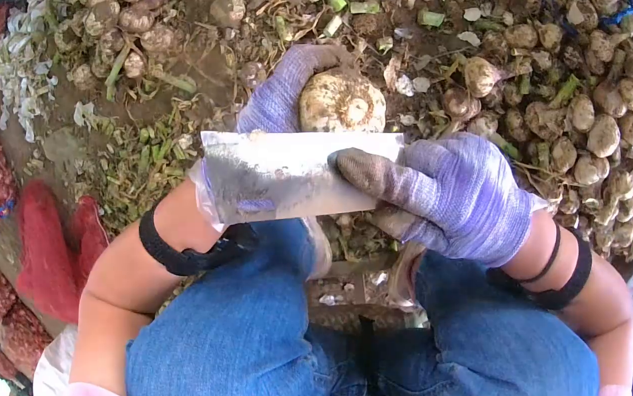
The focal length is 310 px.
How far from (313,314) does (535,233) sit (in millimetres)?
378

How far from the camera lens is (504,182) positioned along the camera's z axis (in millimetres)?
184

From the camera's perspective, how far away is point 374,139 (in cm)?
18.9

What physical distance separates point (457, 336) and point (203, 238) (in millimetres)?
227

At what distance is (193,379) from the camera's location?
0.137 metres

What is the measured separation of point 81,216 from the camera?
2.031 ft

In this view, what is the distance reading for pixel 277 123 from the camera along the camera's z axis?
0.594ft

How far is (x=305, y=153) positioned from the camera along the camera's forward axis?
0.562 ft

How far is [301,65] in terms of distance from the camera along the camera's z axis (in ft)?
0.586

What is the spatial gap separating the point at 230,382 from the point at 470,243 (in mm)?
170

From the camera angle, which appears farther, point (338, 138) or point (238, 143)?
point (338, 138)

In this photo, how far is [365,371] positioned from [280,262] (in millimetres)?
182

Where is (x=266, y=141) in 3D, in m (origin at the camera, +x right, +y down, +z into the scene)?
(-0.027, -0.030, 0.162)

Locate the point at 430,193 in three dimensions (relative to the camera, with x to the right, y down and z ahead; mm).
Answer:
(68, -2, 173)

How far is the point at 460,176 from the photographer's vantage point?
17.4 centimetres

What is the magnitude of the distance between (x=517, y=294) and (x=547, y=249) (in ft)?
0.200

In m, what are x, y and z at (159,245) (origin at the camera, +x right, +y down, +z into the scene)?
(-0.123, 0.039, 0.218)

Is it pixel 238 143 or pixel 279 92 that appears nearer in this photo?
pixel 238 143

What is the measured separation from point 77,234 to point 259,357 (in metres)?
0.746

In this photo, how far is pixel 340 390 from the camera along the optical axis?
0.320 meters
